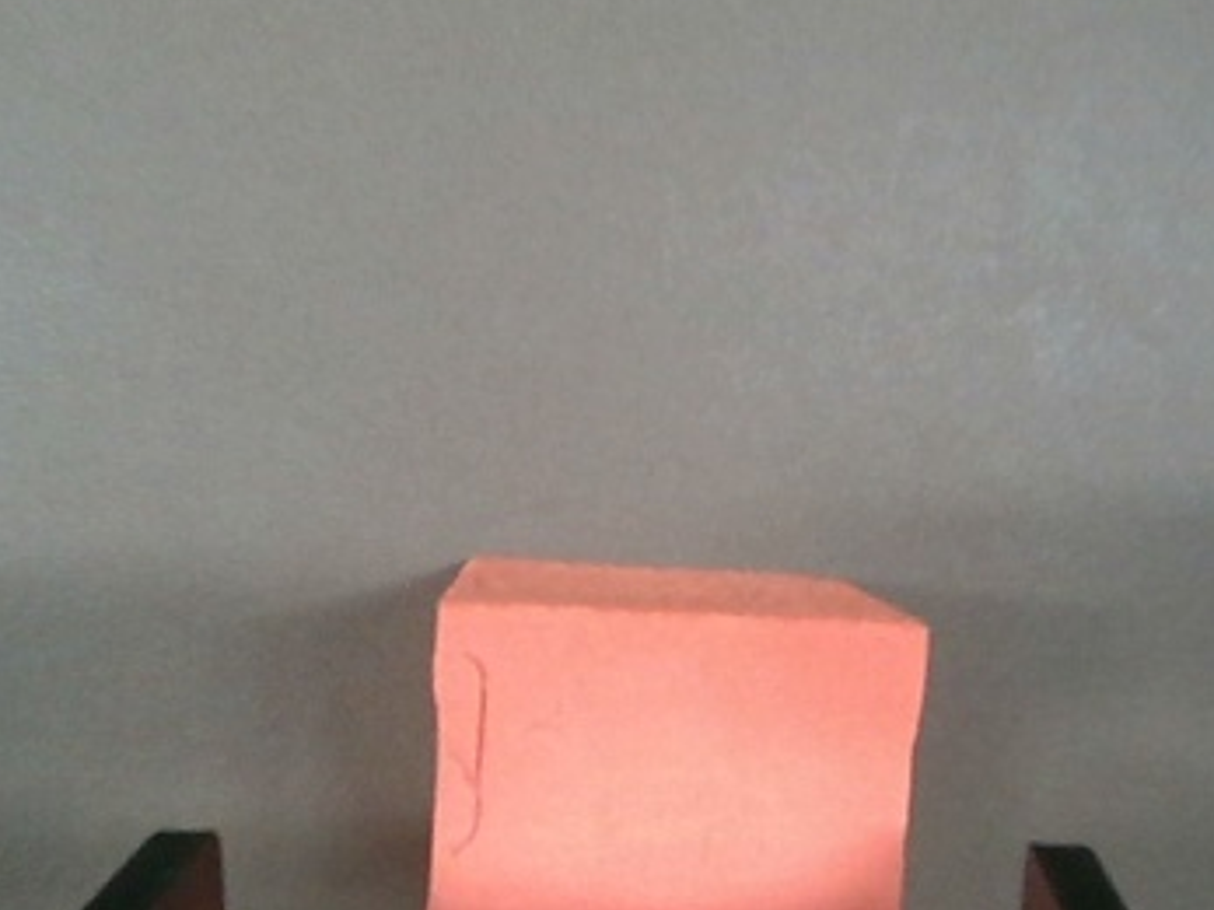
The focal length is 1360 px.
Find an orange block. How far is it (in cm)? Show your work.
Pixel: (673, 750)
Opposite edges: (434, 850), (902, 876)
Size in pixels = √((902 − 434)² + (876 − 850)²) = 469 px
Actual size ≈ 5.3 cm
Depth = focal length × actual size / size in pixels = 1360 × 5.3 / 469 = 15.4 cm
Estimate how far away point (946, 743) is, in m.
0.215
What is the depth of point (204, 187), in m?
0.206
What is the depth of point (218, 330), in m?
0.206
